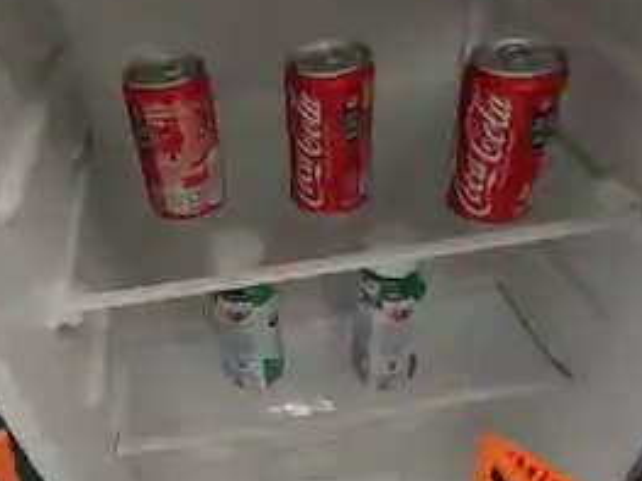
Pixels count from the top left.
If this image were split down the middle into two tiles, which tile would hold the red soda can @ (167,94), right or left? Left.
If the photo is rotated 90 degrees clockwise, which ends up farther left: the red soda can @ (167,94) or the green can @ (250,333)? The green can.
